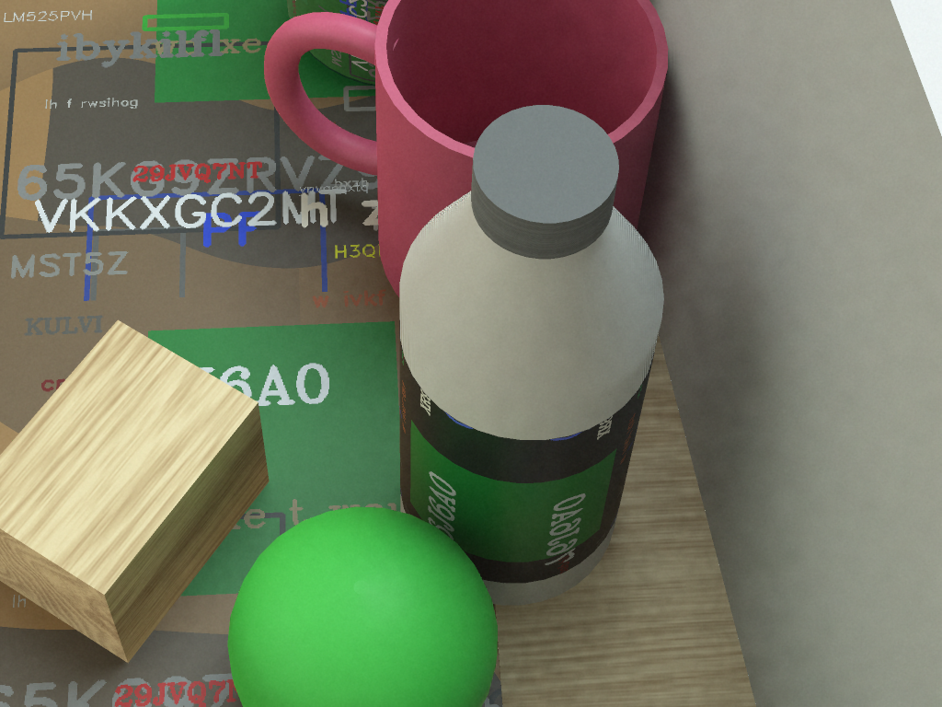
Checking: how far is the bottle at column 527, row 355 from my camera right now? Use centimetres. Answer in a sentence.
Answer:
The depth is 39.9 cm.
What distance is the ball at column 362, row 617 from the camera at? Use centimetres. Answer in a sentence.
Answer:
It's 42.8 cm away.
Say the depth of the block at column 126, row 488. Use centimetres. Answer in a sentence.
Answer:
I'd say 46.6 cm.
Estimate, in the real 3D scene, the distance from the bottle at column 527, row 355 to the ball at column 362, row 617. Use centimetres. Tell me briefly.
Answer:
Approximately 7.6 cm.
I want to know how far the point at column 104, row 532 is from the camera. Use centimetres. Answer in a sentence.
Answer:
I'd say 45.9 cm.
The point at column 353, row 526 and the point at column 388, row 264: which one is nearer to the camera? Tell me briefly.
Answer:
Should be the point at column 353, row 526.
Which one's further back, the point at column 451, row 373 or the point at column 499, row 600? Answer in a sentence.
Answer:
I think the point at column 499, row 600.
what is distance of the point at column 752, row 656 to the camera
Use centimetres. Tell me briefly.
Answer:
About 48.6 cm.
